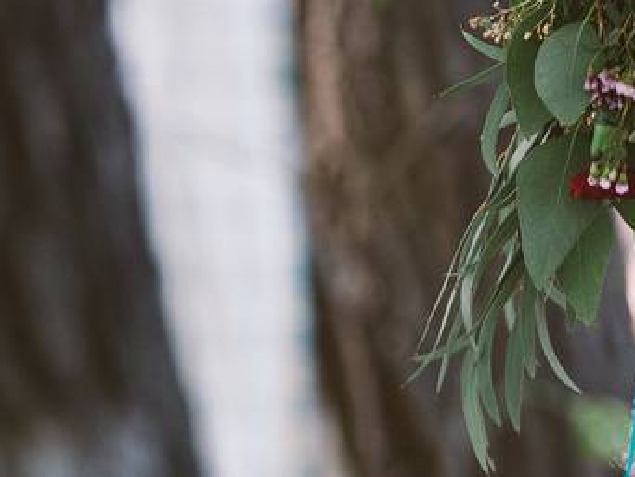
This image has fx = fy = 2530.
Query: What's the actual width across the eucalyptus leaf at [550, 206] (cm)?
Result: Approx. 3.0 centimetres.
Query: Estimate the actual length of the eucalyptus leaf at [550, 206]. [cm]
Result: Approx. 5.6 centimetres.
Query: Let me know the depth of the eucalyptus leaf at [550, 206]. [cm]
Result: Approx. 94.8 centimetres.
